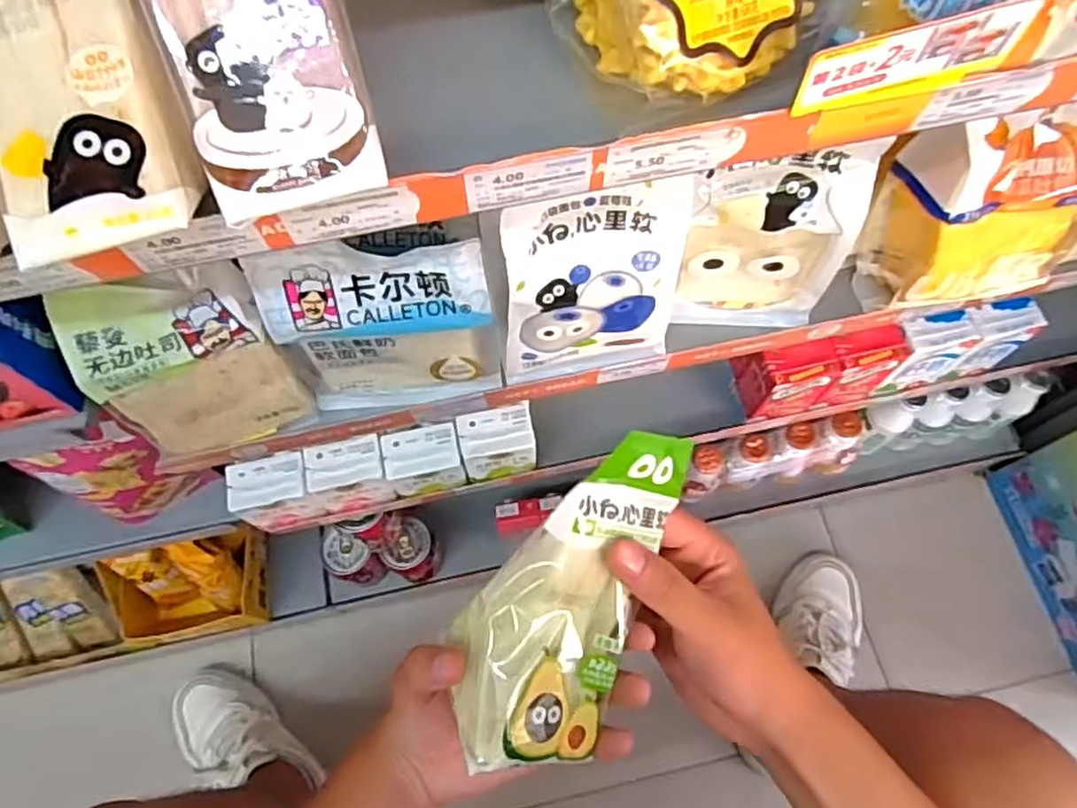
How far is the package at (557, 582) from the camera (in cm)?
32.7
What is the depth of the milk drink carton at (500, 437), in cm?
63.2
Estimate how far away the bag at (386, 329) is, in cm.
43.9
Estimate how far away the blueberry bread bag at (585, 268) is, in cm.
42.9
